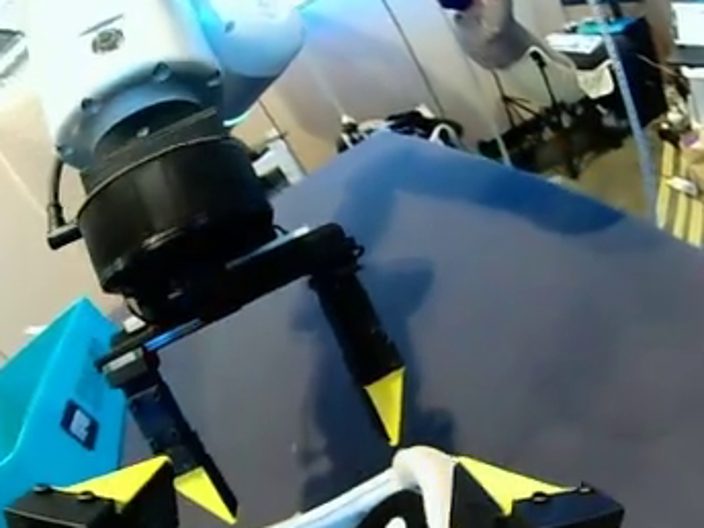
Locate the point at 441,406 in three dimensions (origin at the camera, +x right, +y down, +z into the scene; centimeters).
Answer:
(7.1, 11.0, 32.3)

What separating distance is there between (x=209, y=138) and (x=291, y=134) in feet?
6.933

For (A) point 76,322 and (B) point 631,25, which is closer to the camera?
(A) point 76,322

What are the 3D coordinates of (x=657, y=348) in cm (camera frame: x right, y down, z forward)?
(23.0, 5.7, 26.0)

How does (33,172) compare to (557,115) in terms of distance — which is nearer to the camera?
(557,115)

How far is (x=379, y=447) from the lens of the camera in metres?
0.317

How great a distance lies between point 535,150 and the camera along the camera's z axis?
2.129 meters

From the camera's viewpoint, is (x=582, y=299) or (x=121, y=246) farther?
(x=582, y=299)

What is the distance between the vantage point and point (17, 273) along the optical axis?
2.000 metres

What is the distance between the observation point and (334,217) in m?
0.708

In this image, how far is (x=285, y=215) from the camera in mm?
830

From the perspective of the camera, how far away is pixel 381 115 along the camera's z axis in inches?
83.37

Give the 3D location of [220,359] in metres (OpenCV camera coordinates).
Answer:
(-0.169, 0.122, 0.529)

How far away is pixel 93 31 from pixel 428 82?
211.9 cm

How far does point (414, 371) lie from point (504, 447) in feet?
0.379

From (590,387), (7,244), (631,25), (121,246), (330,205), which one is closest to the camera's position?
(121,246)

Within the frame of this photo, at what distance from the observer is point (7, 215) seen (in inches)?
77.68

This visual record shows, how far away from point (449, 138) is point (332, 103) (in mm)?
723

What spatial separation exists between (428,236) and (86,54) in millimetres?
438

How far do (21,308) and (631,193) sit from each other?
321.1 cm

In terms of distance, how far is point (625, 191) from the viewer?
158.9cm

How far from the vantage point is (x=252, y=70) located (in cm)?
27.8

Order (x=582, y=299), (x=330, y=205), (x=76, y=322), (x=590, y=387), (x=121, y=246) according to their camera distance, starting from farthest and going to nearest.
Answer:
(x=330, y=205), (x=76, y=322), (x=582, y=299), (x=590, y=387), (x=121, y=246)
